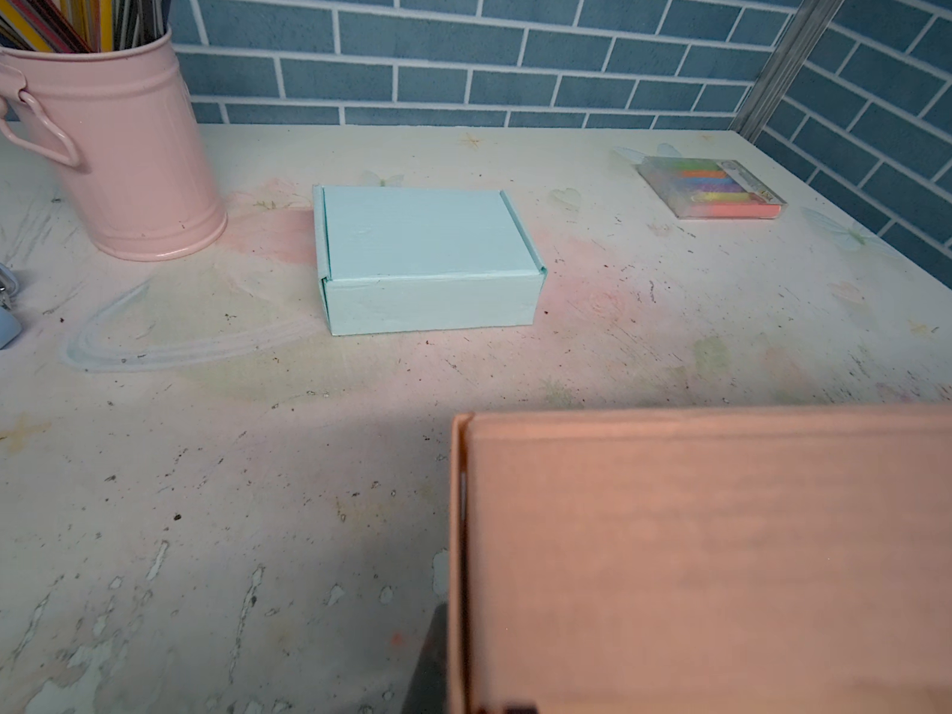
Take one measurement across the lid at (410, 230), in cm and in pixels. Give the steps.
Physical size ≈ 14.2 cm
Edge pixels: (325, 233), (518, 228)
Apparent size = √((518 − 325)² + (233 − 228)²) = 193 px
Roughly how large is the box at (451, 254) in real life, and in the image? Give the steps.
Physical size ≈ 15.3 cm
Edge pixels: (317, 260), (536, 251)
Apparent size = √((536 − 317)² + (260 − 251)²) = 219 px
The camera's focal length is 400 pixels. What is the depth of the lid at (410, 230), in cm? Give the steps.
Depth = focal length × physical size / apparent size = 400 × 14.2 / 193 = 29.4 cm
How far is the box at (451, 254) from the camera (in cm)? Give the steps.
Depth = focal length × physical size / apparent size = 400 × 15.3 / 219 = 27.9 cm
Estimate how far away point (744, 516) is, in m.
0.06
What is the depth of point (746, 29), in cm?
57.5
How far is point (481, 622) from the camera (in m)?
0.05
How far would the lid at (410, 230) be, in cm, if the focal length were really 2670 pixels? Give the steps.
Depth = focal length × physical size / apparent size = 2670 × 14.2 / 193 = 196.4 cm
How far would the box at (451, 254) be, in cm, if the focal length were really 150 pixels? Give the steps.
Depth = focal length × physical size / apparent size = 150 × 15.3 / 219 = 10.5 cm
